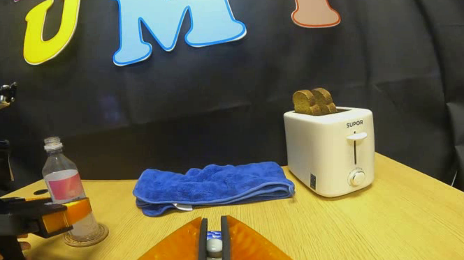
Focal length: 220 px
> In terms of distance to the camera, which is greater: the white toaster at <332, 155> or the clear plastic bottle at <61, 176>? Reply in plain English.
In terms of distance to the camera, between the white toaster at <332, 155> and the clear plastic bottle at <61, 176> the larger belongs to the white toaster.
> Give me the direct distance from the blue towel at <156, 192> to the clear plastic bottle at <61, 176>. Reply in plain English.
Going straight from the blue towel at <156, 192> to the clear plastic bottle at <61, 176> covers 20.6 cm.
